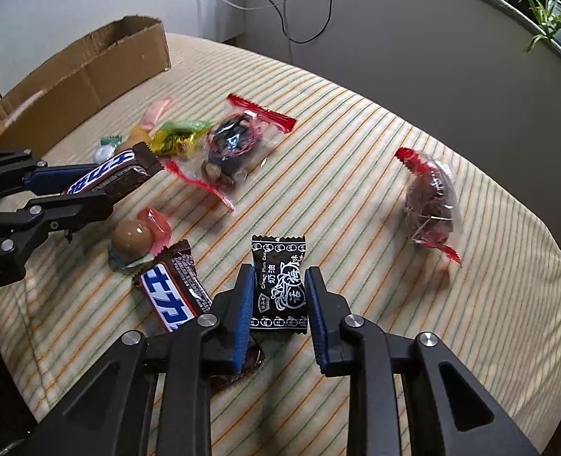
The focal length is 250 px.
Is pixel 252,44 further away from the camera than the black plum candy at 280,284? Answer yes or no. yes
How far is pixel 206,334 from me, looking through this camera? 7.4cm
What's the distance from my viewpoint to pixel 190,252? 13.6cm
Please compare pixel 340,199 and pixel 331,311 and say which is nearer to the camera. pixel 331,311
